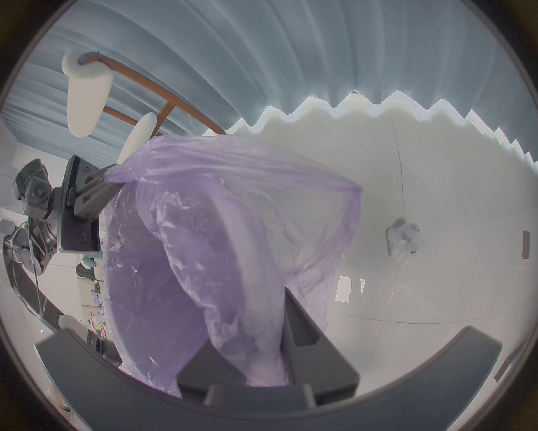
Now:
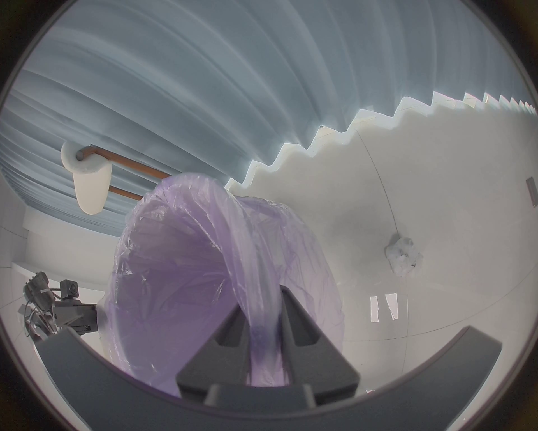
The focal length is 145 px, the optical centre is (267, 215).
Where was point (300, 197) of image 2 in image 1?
[313, 155]
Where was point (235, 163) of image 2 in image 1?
[250, 103]
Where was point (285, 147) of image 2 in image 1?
[309, 100]
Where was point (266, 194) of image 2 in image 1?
[277, 144]
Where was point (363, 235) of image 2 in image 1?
[369, 210]
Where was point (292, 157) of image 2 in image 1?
[314, 112]
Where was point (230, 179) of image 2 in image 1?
[241, 120]
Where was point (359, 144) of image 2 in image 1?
[388, 123]
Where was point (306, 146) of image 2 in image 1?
[333, 106]
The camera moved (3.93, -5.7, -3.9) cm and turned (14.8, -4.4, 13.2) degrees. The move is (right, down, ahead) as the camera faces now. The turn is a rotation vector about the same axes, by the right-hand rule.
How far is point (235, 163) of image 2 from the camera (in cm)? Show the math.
Same point in image 1: (250, 103)
Lens distortion: too large to triangulate
Depth ≈ 72.1 cm
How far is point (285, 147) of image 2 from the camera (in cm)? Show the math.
Same point in image 1: (309, 100)
Lens distortion: too large to triangulate
Depth ≈ 70.1 cm
